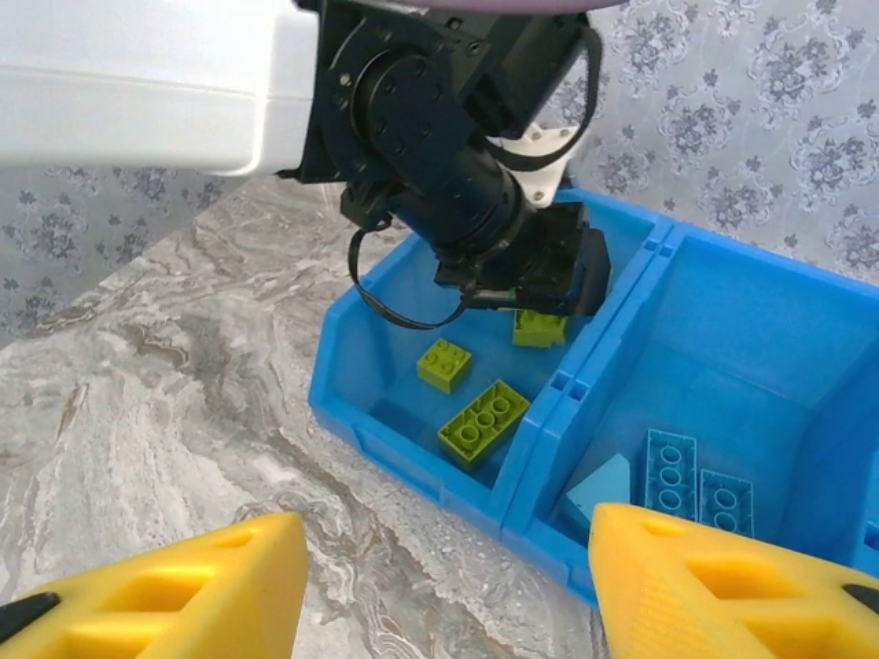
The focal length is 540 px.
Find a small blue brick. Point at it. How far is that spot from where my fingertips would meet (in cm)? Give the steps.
Where the fingertips would meet: pixel (447, 533), depth ~ 9.3 cm
Small blue brick: pixel (728, 494), depth ~ 33.5 cm
Ahead = object depth - fingertip depth = 33.5 - 9.3 = 24.2 cm
Right of the fingertips ~ 18.0 cm
Down from the fingertips ~ 6.8 cm
Total distance = sqrt(ahead**2 + right**2 + down**2) = sqrt(24.2**2 + 18.0**2 + 6.8**2) = 30.9 cm
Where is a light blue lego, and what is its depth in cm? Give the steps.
Pixel: (609, 483)
Opposite edges: (569, 519), (629, 473)
Size in the image = sqrt((629 - 569)**2 + (519 - 473)**2) = 76 px
Physical size ~ 4.7 cm
Depth = focal length * physical size / size in the image = 540 * 4.7 / 76 = 33.4 cm
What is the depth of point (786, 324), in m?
0.360
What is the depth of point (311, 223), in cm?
57.8
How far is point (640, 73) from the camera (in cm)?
48.1
